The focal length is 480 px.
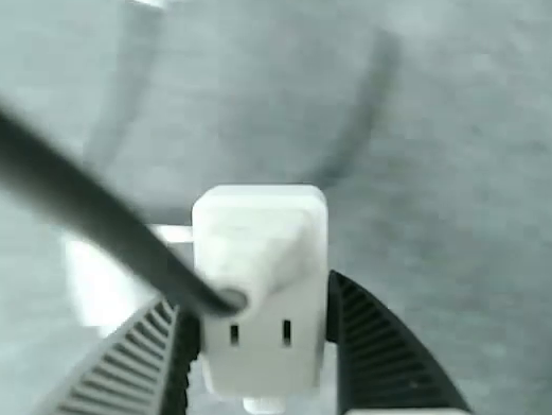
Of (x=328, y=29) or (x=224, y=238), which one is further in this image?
(x=328, y=29)

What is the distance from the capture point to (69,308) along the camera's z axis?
0.276m

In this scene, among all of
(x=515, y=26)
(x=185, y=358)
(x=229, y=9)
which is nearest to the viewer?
(x=185, y=358)

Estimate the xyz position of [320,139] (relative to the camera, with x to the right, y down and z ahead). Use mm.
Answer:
(19, -29, 208)

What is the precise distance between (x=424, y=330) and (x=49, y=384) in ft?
0.726

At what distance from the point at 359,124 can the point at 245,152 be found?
0.180ft

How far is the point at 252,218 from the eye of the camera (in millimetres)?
108

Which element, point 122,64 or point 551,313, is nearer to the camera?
point 551,313

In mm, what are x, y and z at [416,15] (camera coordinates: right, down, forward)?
(55, -74, 187)

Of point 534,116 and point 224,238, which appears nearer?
point 224,238

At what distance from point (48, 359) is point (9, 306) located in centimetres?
4.2

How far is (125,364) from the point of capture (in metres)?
0.093

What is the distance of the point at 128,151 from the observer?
0.251 m

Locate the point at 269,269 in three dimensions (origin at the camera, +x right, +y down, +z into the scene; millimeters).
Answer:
(-1, 14, 107)

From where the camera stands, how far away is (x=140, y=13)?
0.239m

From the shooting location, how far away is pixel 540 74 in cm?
17.3

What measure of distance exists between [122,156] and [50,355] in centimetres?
13.0

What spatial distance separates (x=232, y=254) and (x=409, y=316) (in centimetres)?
11.7

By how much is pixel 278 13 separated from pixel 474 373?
17.0 cm

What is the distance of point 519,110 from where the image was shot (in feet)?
0.579

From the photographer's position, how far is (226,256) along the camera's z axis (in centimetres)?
10.8

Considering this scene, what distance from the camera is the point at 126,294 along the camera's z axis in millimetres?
260

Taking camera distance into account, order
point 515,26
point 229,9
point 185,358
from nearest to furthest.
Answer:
point 185,358 → point 515,26 → point 229,9
